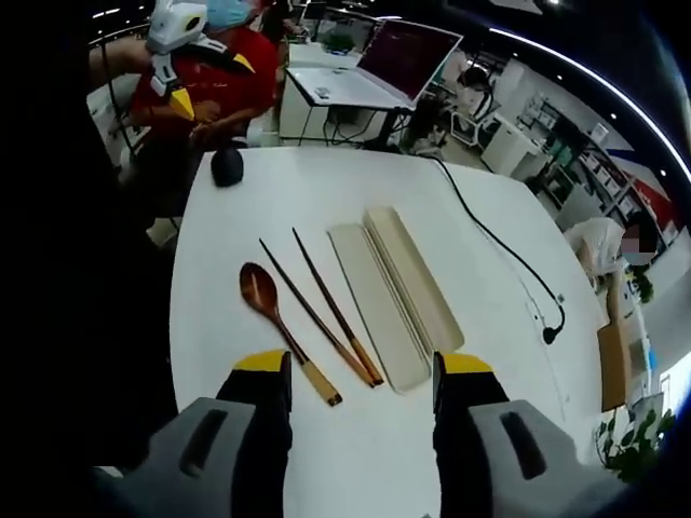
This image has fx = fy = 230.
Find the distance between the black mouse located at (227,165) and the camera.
about 32.3 centimeters

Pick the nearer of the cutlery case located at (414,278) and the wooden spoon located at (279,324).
the wooden spoon

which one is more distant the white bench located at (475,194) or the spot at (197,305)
the white bench located at (475,194)

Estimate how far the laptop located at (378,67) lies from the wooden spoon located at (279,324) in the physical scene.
about 72.3 centimeters

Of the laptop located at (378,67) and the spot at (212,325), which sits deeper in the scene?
the laptop located at (378,67)

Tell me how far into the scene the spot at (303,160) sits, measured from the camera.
about 42.3 centimeters

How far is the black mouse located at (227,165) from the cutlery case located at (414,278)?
about 35.1 centimeters

